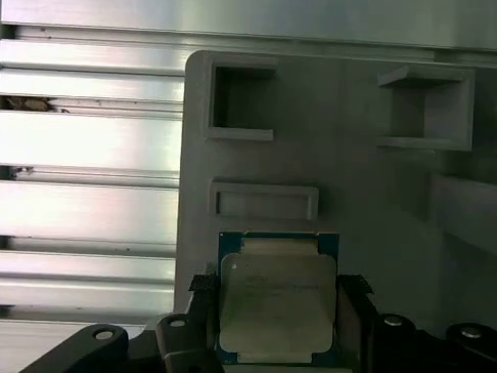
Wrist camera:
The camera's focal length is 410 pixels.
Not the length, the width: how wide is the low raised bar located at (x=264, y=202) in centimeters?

1.8 centimetres

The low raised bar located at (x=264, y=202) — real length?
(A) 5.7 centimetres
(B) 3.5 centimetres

(A)

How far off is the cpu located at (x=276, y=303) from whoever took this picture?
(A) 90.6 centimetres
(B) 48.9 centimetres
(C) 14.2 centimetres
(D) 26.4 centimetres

(C)

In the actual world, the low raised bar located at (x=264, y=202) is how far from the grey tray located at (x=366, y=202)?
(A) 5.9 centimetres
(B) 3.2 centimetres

(A)

